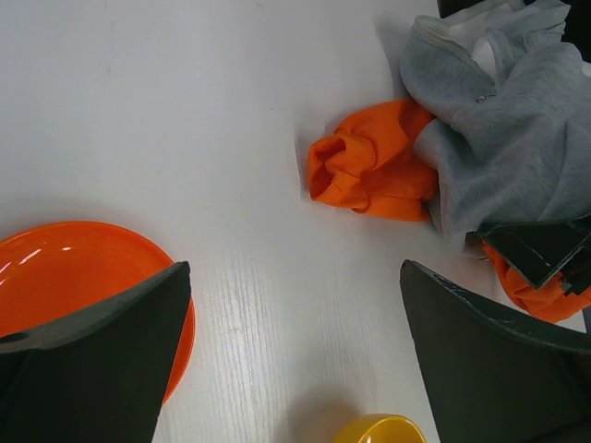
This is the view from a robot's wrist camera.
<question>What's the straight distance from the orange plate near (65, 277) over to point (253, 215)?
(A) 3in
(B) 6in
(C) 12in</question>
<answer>B</answer>
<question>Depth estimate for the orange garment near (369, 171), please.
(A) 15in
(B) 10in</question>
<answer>A</answer>
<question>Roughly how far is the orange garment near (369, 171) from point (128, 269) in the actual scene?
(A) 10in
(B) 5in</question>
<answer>A</answer>
